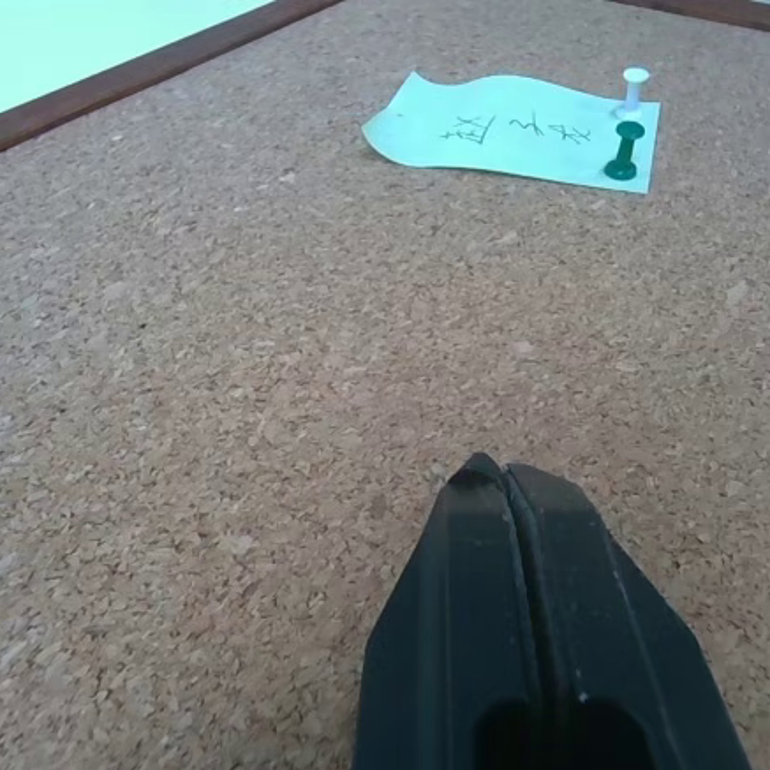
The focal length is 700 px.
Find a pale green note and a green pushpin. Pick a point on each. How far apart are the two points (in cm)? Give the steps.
Pale green note: at (510, 124), depth ≈ 18.6 cm
Green pushpin: at (631, 131), depth ≈ 16.2 cm
Gap in the image plane ≈ 2.9 cm
Depth gap = 18.6 − 16.2 = 2.4 cm
Total distance = √(gap in the image plane² + depth gap²) = √(2.9² + 2.4²) = 3.8 cm
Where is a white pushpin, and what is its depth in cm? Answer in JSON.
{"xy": [635, 78], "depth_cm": 19.3}
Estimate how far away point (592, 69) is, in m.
0.214
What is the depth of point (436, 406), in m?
0.121
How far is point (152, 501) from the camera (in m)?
0.110
